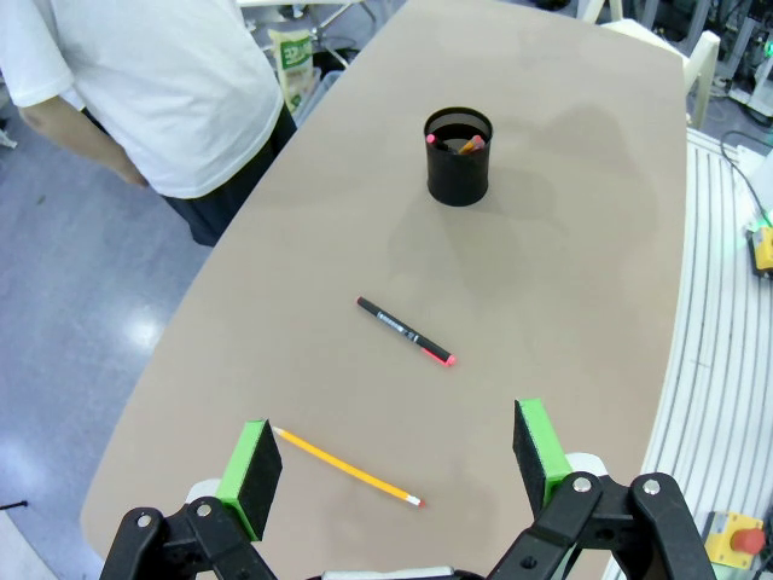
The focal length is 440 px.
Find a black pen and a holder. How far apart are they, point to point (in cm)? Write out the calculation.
Black pen: pixel (406, 330), depth ≈ 48.9 cm
Holder: pixel (459, 158), depth ≈ 48.1 cm
Difference in the image plane ≈ 20.5 cm
Depth difference = 48.9 - 48.1 = 0.8 cm
Straight-line distance = √(difference in the image plane² + depth difference²) = √(20.5² + 0.8²) = 20.5 cm
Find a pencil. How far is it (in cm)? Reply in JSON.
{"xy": [347, 467], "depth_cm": 43.6}
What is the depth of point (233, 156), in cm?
74.2
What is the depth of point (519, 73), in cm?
66.5
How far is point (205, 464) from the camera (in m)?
0.458
